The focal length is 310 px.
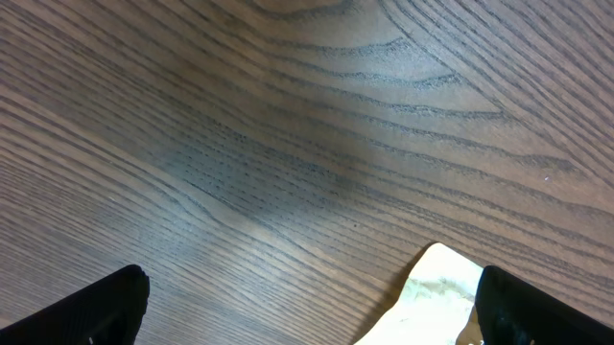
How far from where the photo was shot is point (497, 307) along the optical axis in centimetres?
7.9

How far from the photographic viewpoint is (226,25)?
14.5 centimetres

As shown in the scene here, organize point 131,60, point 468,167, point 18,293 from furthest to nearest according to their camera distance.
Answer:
point 18,293, point 468,167, point 131,60

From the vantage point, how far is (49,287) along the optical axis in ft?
0.671

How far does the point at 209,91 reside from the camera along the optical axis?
156mm

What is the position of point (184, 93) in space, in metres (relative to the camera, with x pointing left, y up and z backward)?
(0.063, 0.040, -0.157)

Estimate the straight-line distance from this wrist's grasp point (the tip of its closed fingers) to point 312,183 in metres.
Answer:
0.085

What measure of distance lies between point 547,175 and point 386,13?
128 millimetres

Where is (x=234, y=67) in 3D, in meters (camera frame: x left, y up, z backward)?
(0.036, 0.052, -0.152)

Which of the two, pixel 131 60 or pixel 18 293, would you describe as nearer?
pixel 131 60

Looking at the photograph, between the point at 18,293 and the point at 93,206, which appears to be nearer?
the point at 93,206

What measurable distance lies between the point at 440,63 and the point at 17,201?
0.808 ft

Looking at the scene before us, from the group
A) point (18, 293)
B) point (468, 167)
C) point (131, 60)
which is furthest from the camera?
point (18, 293)

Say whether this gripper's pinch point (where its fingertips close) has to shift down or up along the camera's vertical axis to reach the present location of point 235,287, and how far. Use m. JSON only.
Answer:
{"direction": "down", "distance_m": 0.041}

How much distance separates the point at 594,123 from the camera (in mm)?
162

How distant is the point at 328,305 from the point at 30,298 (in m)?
0.201

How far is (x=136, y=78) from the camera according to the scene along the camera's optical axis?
154 millimetres

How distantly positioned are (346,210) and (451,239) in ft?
0.223

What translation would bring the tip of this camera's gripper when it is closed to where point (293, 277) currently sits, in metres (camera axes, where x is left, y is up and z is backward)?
(0.009, -0.033, -0.105)

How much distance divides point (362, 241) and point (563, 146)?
122 millimetres

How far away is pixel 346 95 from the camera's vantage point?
157mm

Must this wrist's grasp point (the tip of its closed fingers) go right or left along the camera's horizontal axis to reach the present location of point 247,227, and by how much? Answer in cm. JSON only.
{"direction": "left", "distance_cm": 3.6}

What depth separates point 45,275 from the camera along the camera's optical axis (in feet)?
0.657

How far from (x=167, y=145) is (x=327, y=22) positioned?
0.104 metres

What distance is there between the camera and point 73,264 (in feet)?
0.647

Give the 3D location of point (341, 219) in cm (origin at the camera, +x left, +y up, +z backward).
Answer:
(-1.9, -2.7, -18.4)

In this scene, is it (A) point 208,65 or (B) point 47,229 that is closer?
(A) point 208,65
